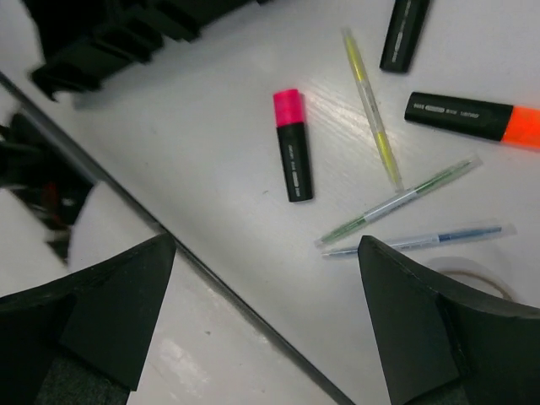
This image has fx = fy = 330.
Operator: Along the gripper's pointing direction, how far is the fingertip plane from the pen at [355, 59]? (in centimeters)
Robot: Roughly 20.1 centimetres.
Operator: Left or right of the gripper: the pen at [355, 59]?
Robot: Pretty sure it's right.
Operator: Which way should the end effector shift to line up with the pink highlighter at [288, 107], left or right?
Robot: Right!
Operator: In gripper-forward terms, how far away is the pink highlighter from the tips? (in centimeters)
Robot: Something like 17.9 centimetres.
